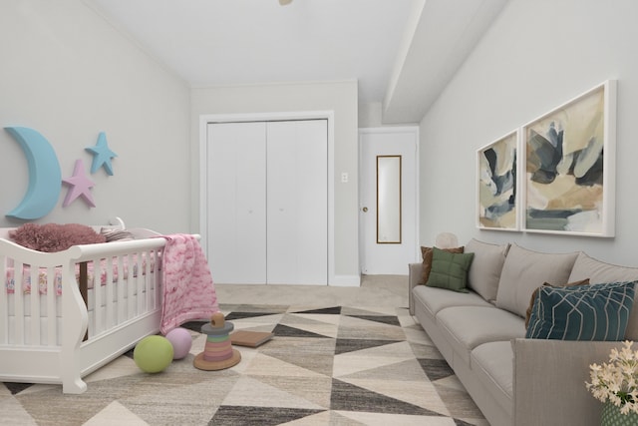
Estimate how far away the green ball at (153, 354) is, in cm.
185.4
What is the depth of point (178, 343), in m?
2.057
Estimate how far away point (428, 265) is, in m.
2.609
